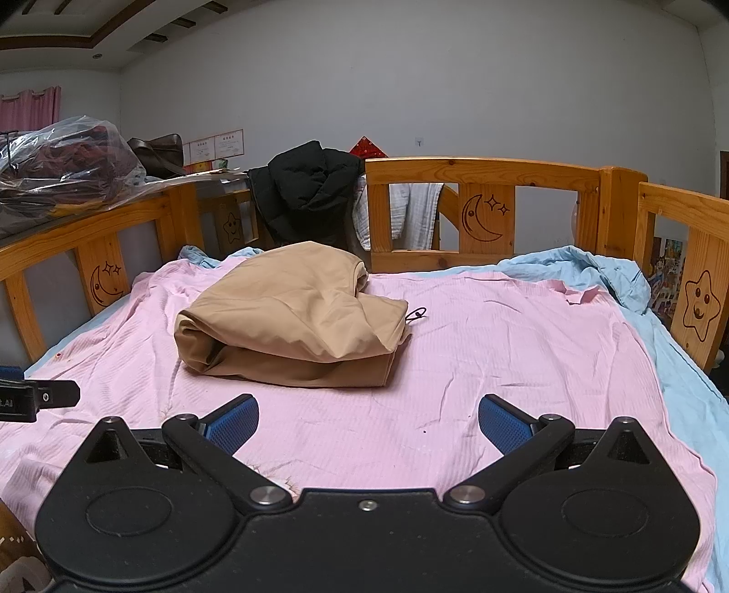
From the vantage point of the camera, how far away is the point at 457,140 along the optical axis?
6.509 feet

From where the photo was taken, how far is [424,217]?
1081mm

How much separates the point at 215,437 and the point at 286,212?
1.05m

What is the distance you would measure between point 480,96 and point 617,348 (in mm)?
2118

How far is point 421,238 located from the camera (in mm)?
1112

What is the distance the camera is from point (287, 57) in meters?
1.93

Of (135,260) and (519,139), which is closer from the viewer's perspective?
(135,260)

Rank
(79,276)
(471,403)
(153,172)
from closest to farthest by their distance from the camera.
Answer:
(471,403) < (79,276) < (153,172)

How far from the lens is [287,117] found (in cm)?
214.2

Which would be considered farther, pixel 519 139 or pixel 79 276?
pixel 519 139

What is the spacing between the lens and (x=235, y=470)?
0.06 m

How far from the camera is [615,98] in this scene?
1.53 meters

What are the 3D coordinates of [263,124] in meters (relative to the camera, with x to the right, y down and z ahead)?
(-0.803, -1.439, 2.194)

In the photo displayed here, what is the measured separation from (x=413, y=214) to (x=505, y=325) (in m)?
0.71

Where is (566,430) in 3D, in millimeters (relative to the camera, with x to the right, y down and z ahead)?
(51, 30, 74)

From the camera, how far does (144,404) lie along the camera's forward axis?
33.0cm

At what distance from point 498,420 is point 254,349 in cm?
31.2

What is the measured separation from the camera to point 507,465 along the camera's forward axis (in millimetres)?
63

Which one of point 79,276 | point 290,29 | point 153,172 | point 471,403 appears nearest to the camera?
point 471,403

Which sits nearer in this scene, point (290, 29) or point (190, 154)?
point (290, 29)

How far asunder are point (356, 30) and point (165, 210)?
6.697 feet

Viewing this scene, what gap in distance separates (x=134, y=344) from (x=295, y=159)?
31.43 inches

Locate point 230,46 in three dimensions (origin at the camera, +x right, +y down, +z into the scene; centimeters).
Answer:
(-112.0, -216.3, 192.4)
